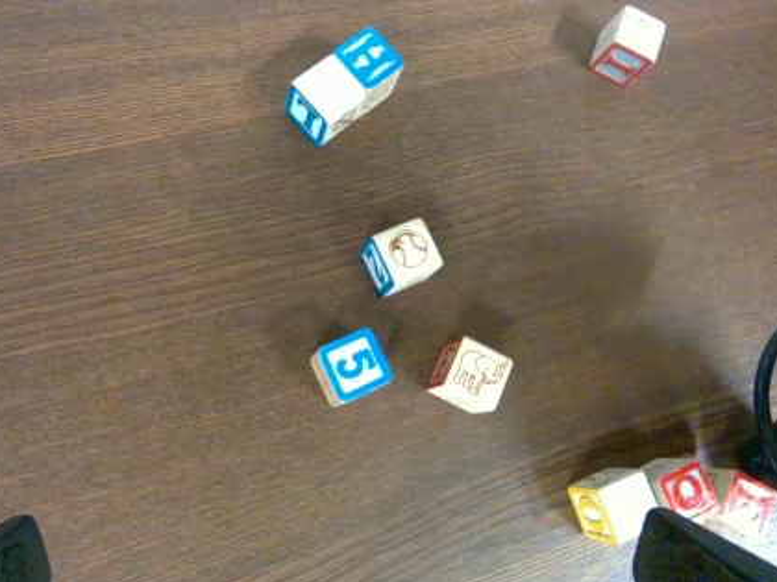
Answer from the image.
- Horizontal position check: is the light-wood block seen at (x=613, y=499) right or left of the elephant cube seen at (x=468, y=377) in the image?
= right
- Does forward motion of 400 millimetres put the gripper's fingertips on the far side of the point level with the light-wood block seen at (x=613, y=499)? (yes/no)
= Yes.
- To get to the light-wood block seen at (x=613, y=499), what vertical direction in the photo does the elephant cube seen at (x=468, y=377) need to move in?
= down
